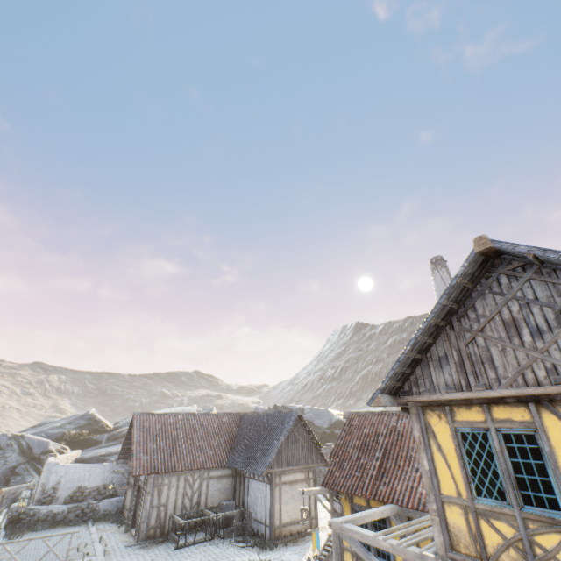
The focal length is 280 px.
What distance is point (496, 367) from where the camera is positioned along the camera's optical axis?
5680mm

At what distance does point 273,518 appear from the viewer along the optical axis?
1423 centimetres

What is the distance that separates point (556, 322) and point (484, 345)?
1.26 meters

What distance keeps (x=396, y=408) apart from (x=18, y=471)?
204ft

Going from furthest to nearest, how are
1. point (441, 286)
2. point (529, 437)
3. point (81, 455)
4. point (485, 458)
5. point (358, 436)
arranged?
1. point (81, 455)
2. point (358, 436)
3. point (441, 286)
4. point (485, 458)
5. point (529, 437)

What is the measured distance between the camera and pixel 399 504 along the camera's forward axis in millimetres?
9281

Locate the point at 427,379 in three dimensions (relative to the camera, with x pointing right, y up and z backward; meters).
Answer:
(3.51, -2.36, -6.70)

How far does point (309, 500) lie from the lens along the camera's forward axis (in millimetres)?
15672

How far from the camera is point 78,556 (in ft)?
42.3

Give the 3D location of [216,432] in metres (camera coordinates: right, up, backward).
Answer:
(-4.49, -10.61, -19.56)

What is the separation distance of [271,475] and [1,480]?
23.1 metres

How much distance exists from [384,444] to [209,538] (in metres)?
10.5

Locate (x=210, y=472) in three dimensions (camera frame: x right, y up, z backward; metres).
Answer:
(-4.24, -11.65, -17.06)

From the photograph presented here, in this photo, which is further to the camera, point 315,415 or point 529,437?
point 315,415

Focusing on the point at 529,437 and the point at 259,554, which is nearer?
the point at 529,437

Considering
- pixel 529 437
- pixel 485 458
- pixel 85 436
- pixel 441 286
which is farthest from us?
pixel 85 436

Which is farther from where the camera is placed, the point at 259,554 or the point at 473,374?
the point at 259,554

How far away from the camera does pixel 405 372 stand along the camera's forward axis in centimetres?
698

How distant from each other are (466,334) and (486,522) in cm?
358

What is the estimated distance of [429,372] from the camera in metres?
6.70

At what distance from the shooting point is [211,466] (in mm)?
17078

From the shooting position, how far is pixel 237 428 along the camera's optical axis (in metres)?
20.7

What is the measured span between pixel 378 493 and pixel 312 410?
89.0 feet
